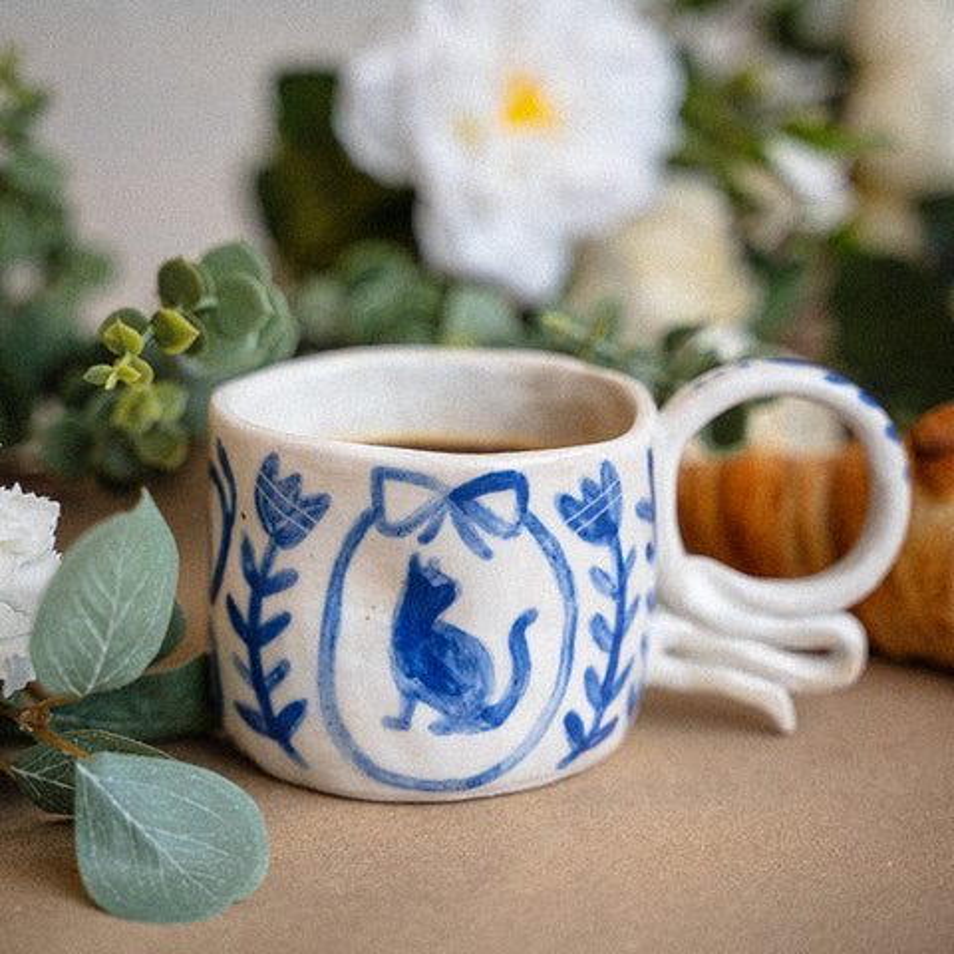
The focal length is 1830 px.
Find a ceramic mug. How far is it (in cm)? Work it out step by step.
Position in the image: (497, 567)
Endpoints: (211, 579), (897, 549)
Apparent size = sqrt((897 - 211)^2 + (579 - 549)^2) = 687 px
Physical size ≈ 12.9 cm
Depth = focal length * physical size / apparent size = 1830 * 12.9 / 687 = 34.4 cm
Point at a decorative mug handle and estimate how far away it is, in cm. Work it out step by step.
Position in the image: (768, 611)
Endpoints: (744, 702), (803, 364)
Apparent size = sqrt((803 - 744)^2 + (702 - 364)^2) = 343 px
Physical size ≈ 7.1 cm
Depth = focal length * physical size / apparent size = 1830 * 7.1 / 343 = 37.9 cm
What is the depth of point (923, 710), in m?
0.392
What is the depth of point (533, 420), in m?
0.398
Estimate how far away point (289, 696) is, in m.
0.343
